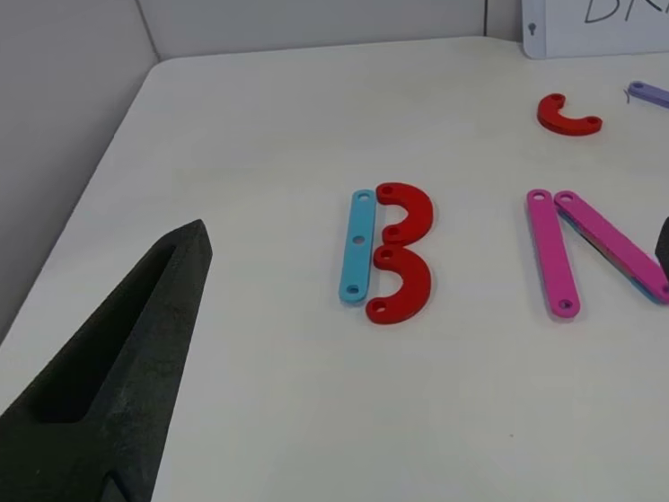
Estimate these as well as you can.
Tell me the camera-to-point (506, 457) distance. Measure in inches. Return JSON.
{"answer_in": 12.7}

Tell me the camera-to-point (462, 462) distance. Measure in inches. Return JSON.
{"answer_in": 12.8}

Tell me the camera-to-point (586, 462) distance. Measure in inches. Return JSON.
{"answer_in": 12.3}

